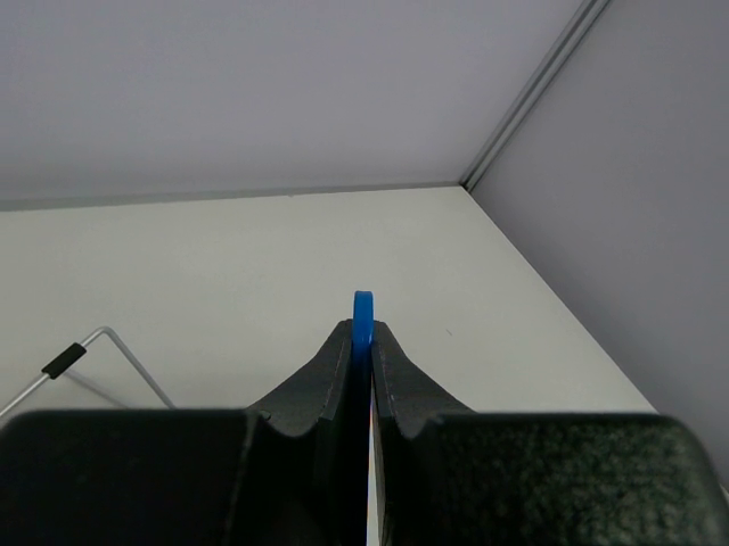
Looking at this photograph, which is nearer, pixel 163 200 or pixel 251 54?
pixel 251 54

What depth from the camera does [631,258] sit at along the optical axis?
2.492ft

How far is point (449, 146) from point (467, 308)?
35.6 cm

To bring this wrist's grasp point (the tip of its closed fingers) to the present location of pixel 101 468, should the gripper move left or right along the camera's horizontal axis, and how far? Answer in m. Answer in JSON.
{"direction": "left", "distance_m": 0.017}

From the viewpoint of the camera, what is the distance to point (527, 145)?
34.65 inches

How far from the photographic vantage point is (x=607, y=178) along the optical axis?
0.772m

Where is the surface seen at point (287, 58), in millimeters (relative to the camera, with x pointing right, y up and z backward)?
(-99, 274, -549)

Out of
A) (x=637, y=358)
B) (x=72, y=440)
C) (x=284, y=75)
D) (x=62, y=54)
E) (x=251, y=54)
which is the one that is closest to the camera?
(x=72, y=440)

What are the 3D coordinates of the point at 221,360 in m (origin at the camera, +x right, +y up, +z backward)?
(-0.151, -0.082, -0.460)

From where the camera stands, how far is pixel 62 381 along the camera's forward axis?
0.383 metres

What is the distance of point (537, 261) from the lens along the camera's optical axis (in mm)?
898

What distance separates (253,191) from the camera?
68.6cm

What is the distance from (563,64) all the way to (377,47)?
1.324ft

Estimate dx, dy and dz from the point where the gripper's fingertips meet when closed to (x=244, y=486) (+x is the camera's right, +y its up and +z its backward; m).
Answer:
(-0.008, 0.001, 0.116)

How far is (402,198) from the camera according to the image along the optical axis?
0.820 m

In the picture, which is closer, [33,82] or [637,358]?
[33,82]

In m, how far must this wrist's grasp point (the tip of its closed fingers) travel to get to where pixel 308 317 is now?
0.402

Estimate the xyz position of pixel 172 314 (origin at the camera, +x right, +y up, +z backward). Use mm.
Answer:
(-206, -36, -470)

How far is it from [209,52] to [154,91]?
7.5 centimetres

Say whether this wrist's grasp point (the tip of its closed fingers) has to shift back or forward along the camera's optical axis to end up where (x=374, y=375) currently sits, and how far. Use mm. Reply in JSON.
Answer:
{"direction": "back", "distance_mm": 48}

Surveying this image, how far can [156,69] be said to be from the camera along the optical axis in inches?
18.86

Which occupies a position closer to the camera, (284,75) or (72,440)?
(72,440)

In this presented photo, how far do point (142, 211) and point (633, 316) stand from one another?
785 mm

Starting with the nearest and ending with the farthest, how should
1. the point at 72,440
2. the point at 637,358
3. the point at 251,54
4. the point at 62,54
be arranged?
the point at 72,440 → the point at 62,54 → the point at 251,54 → the point at 637,358

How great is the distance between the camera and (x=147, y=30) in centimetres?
44.5

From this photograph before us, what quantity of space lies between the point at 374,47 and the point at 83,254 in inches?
17.47
